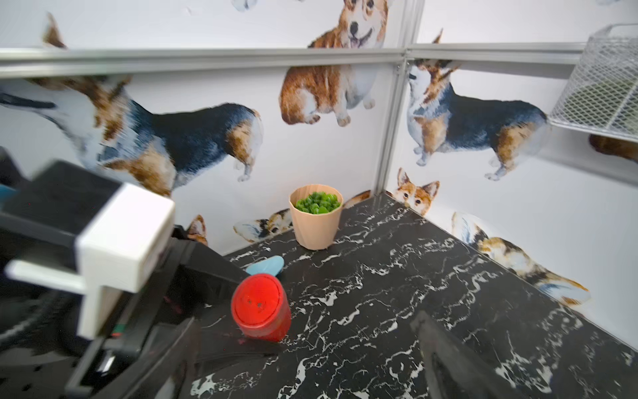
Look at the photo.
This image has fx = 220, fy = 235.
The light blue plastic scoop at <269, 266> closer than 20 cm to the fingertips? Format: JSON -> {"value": false}
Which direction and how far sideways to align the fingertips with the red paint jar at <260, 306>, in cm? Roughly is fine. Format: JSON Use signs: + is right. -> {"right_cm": -3}
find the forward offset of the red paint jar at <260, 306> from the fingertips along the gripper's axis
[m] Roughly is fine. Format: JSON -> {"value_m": 0.03}
